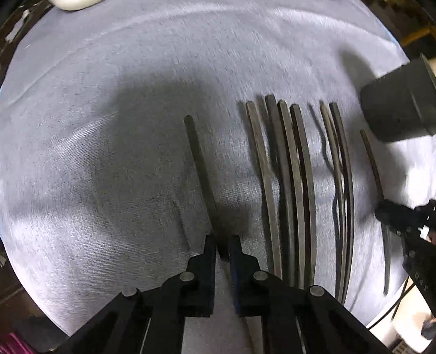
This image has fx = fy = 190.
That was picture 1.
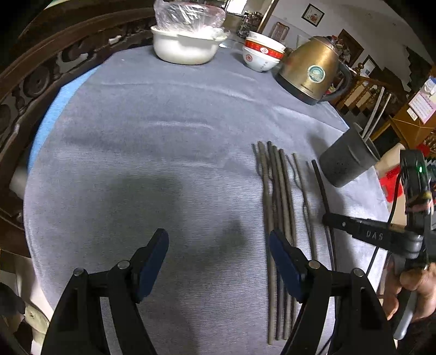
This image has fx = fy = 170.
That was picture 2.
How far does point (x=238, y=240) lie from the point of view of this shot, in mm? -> 158 mm
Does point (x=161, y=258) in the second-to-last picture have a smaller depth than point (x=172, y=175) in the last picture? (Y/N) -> Y
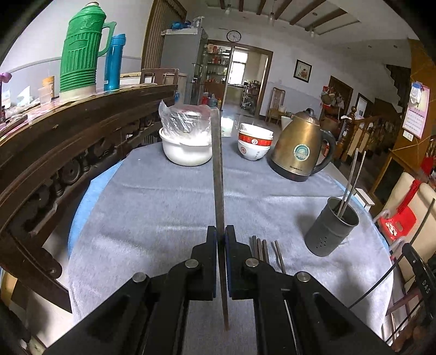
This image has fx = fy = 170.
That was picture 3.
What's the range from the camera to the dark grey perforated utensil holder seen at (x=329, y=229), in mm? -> 245 mm
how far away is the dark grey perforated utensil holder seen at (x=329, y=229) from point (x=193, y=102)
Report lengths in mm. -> 3152 mm
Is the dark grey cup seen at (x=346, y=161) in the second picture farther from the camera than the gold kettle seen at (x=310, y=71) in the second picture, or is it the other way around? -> The gold kettle
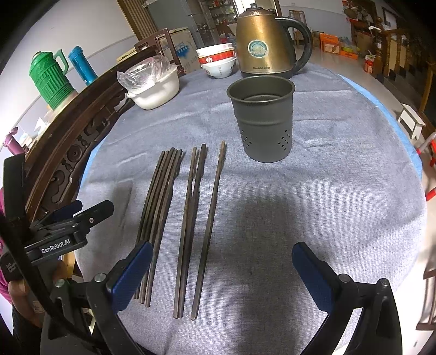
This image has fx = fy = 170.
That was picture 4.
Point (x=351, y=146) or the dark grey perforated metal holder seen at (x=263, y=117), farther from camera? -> Point (x=351, y=146)
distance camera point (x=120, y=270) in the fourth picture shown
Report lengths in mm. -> 69 mm
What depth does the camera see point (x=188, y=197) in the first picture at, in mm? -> 99 mm
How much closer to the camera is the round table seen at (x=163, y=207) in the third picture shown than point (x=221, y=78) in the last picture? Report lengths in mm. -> 114 mm
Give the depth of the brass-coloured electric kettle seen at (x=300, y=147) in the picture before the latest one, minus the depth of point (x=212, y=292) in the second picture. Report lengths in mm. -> 324 mm
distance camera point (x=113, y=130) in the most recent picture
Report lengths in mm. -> 468 mm
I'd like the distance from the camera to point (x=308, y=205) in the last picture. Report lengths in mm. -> 181 mm
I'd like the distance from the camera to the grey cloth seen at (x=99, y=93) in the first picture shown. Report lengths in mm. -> 96 mm
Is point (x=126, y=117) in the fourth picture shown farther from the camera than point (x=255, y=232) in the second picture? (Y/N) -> Y
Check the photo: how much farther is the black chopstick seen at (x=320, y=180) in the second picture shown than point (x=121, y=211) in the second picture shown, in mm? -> 100 mm
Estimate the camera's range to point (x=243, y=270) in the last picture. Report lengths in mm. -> 166 mm
